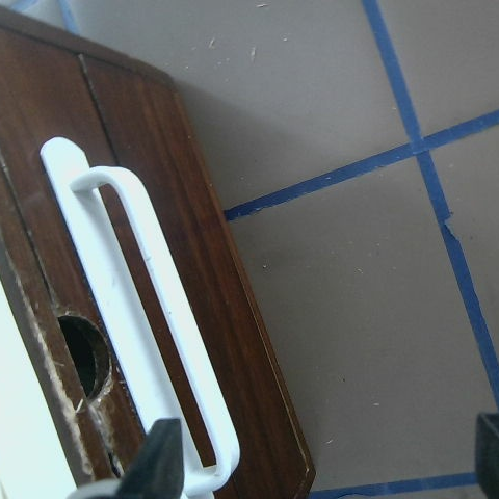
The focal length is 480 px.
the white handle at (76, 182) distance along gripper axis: 0.076 metres
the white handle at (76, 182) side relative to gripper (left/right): left
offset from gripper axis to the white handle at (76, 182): left: 0.114 metres and up: 0.083 metres
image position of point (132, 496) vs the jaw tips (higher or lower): lower
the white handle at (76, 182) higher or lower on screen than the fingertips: higher
